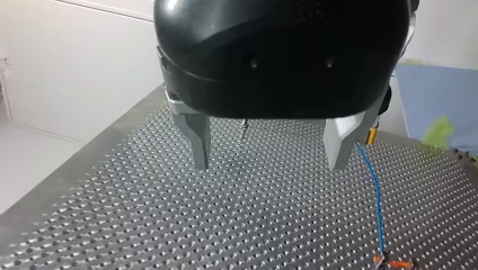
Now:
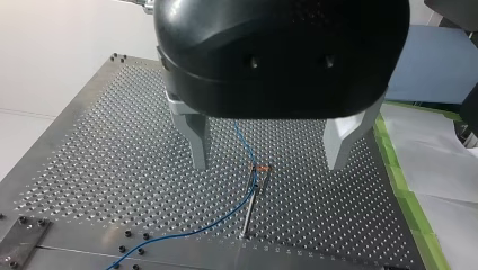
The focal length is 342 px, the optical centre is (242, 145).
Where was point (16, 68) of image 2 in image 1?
[67, 91]
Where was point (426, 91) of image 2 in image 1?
out of view
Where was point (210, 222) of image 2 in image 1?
out of view
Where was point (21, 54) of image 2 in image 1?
[75, 78]
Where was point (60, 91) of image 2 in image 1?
[108, 119]
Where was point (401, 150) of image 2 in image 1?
out of view
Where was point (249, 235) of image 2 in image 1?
out of view
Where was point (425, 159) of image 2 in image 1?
out of view
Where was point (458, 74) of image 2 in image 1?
out of view
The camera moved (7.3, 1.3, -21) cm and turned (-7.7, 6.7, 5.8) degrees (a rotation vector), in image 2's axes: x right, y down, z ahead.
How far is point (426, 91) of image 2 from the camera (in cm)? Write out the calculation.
Same point in image 1: out of view, so can't triangulate
Depth by eye ≈ 117.7 cm
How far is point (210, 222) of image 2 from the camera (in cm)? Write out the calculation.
Same point in image 1: out of view, so can't triangulate
Depth by eye ≈ 62.7 cm
